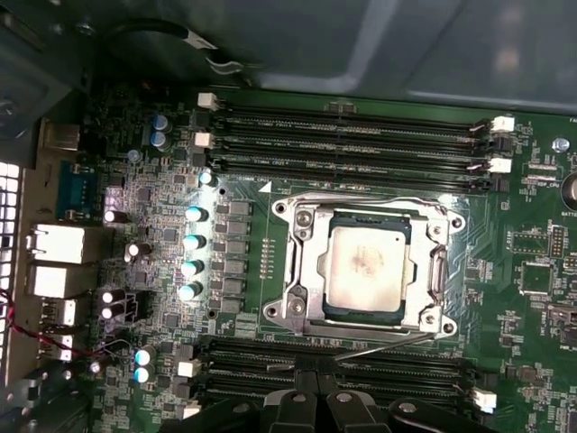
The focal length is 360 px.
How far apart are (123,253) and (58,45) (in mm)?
103

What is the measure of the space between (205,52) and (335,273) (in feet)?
0.405

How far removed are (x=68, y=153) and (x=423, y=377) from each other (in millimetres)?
219

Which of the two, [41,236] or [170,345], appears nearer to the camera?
[41,236]

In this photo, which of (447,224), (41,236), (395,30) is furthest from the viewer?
(447,224)

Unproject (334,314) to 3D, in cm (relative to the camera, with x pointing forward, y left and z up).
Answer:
(18.9, -2.5, -4.9)

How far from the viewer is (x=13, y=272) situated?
0.159 meters

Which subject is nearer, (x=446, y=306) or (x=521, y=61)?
(x=521, y=61)

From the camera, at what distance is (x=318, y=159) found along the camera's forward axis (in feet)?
0.624

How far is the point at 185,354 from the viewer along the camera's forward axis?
174 mm

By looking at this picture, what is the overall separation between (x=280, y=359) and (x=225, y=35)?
15.8 centimetres

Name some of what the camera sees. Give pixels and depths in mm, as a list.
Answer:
- cpu cover (306, 262): 186 mm
- thin locking lever (368, 351): 188 mm

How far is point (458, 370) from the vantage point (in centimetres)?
18.4

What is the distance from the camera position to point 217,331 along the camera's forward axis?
0.632ft

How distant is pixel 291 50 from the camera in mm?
160

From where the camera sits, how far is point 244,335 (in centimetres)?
19.2

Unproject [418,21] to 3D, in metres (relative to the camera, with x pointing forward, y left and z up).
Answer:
(0.124, -0.046, 0.070)

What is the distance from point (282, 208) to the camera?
0.194 m
